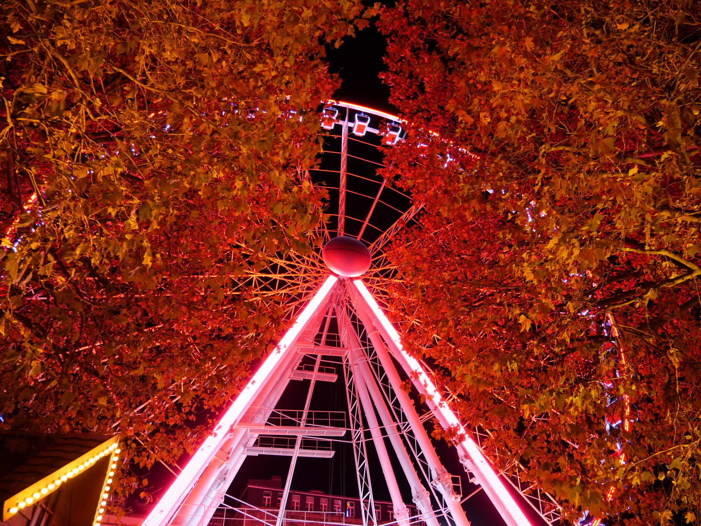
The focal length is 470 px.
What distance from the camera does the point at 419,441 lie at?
1059cm

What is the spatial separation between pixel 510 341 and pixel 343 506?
5216 cm

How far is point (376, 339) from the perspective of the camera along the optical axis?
12.1 m

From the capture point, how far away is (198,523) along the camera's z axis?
865cm

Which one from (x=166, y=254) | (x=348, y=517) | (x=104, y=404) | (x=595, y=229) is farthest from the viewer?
(x=348, y=517)

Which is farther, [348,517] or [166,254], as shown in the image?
[348,517]

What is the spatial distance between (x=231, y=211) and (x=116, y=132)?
2486 mm

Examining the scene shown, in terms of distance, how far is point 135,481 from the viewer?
291 inches

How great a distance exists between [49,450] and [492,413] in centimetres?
502

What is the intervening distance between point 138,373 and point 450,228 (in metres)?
7.79

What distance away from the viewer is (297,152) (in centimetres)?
578

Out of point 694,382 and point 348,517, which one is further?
point 348,517

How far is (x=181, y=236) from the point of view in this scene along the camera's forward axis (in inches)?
293

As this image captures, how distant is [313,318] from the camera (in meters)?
11.7

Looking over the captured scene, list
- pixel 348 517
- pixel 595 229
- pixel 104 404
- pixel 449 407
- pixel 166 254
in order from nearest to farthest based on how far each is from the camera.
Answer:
pixel 595 229 < pixel 104 404 < pixel 166 254 < pixel 449 407 < pixel 348 517

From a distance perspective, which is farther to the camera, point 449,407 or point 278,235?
point 449,407

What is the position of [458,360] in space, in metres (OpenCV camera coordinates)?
(1.67, 1.51, 7.33)

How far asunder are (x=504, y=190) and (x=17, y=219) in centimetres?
597

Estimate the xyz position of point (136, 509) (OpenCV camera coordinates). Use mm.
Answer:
(-16705, 19208, 36969)

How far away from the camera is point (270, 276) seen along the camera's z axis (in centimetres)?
1204

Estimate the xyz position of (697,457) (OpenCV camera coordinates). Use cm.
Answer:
(430, 241, 587)

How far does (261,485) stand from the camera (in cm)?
4831

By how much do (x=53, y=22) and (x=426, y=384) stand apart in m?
8.37
